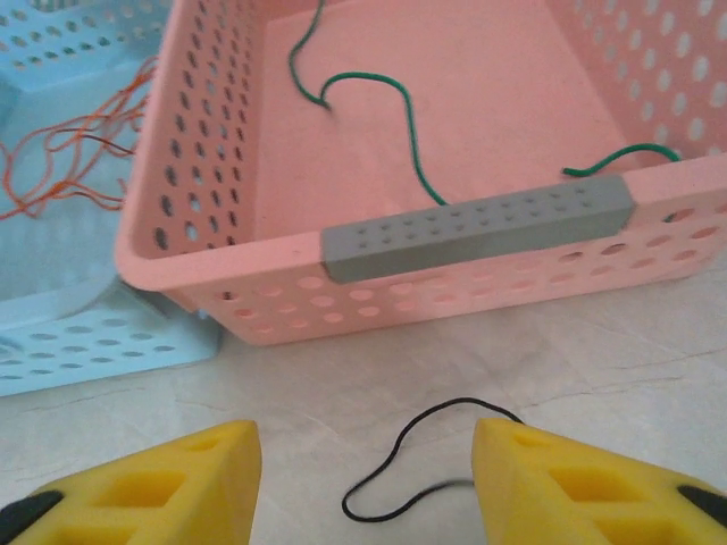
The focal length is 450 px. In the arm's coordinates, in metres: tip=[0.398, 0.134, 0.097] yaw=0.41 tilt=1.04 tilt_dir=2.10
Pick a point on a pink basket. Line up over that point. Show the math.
Pink basket: pixel (341, 302)
Going straight down, the gripper lands at: (410, 491)
Offset right in the picture ≈ -0.018 m
Offset up in the picture ≈ 0.060 m
Picture right, in the arm's axes = (cos(yaw), sin(yaw)) = (cos(0.41), sin(0.41)) = (0.917, 0.399)
Picture up, in the arm's axes = (-sin(yaw), cos(yaw)) = (-0.399, 0.917)
Move = offset right × picture right + offset up × picture up = -0.018 × (0.917, 0.399) + 0.060 × (-0.399, 0.917) = (-0.040, 0.048) m
Goal = tip + move = (0.398, 0.134) + (-0.040, 0.048) = (0.358, 0.182) m
Length of the move = √((-0.040)² + 0.048²) = 0.062 m
Lined up to begin with (within 0.02 m)? 0.062 ≥ 0.02, so no
